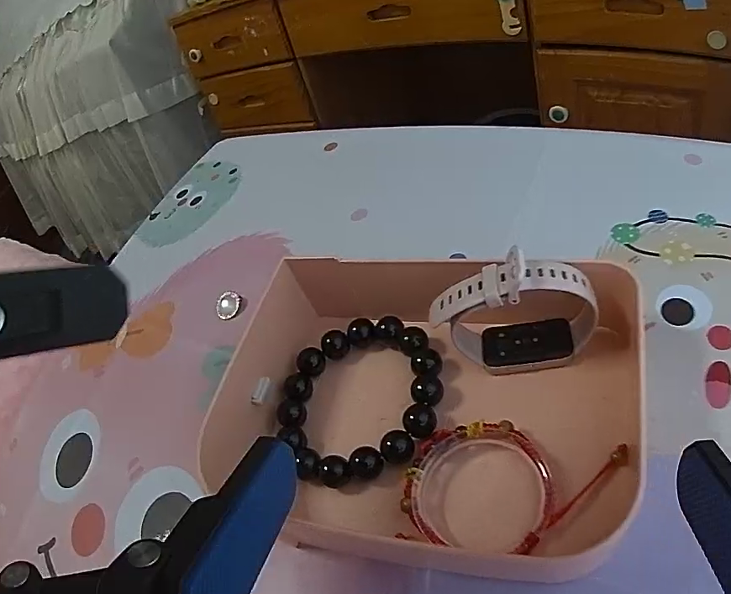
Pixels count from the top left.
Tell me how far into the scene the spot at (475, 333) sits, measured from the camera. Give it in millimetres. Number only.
245
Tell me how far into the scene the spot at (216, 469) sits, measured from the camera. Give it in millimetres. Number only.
209
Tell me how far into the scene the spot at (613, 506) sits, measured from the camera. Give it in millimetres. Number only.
172
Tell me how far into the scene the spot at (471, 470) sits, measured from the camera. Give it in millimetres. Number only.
208
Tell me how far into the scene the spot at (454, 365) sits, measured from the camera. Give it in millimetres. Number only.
247
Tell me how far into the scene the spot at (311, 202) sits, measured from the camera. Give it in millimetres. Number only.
391
